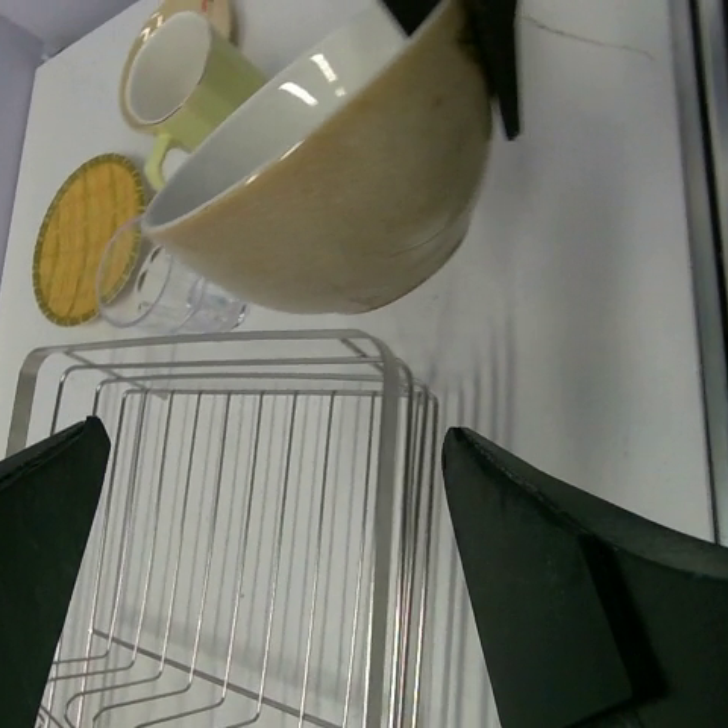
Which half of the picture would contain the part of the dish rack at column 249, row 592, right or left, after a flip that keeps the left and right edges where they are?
Left
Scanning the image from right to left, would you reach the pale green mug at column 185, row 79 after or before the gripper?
After
